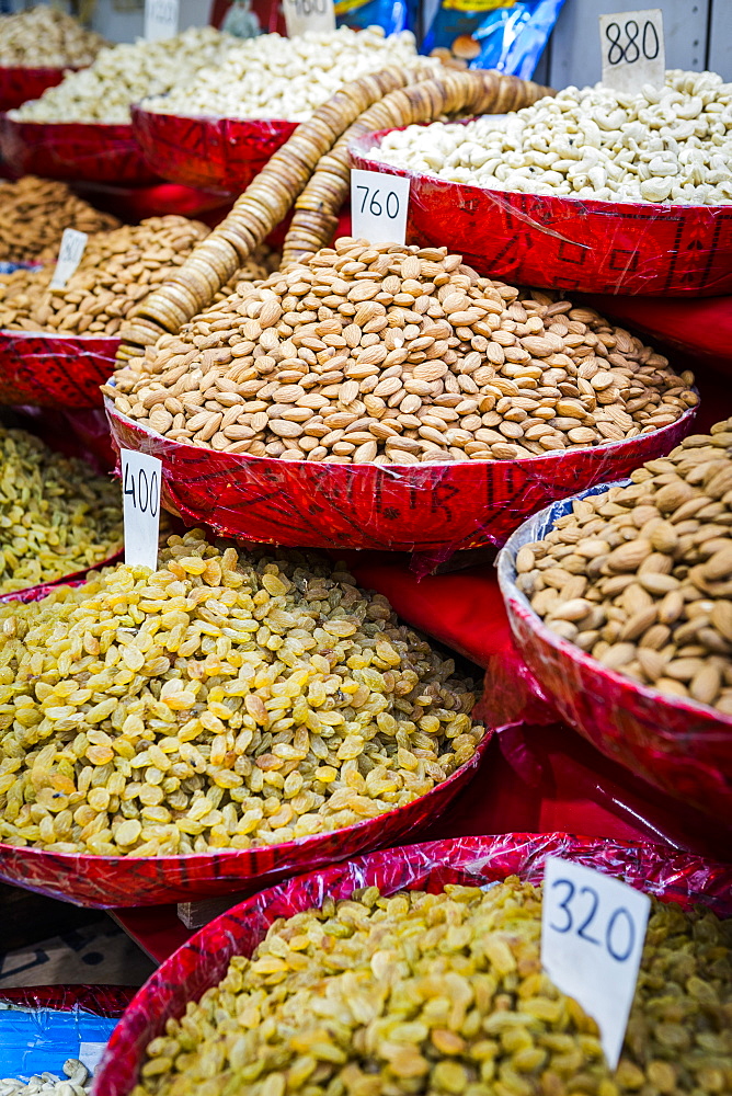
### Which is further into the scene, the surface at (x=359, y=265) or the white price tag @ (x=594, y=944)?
That would be the surface at (x=359, y=265).

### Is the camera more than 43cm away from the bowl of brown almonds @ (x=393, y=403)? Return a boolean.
true

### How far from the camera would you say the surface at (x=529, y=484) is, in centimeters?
Close to 82cm.

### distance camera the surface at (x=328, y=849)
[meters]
It's 0.79m away.

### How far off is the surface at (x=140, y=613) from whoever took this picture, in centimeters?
The surface at (x=140, y=613) sits about 87cm away.

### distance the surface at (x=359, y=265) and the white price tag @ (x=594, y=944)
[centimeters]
approx 45cm

